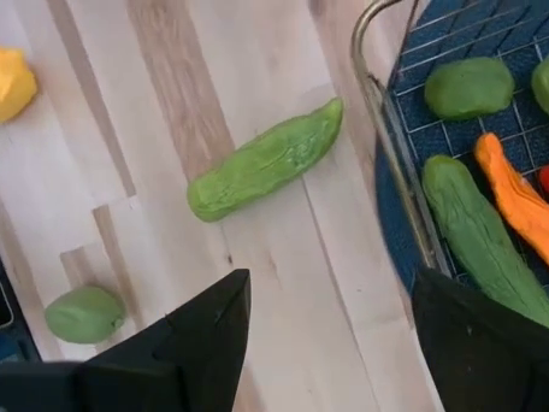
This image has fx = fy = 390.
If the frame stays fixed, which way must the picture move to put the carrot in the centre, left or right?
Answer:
left
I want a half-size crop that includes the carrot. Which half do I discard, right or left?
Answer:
left
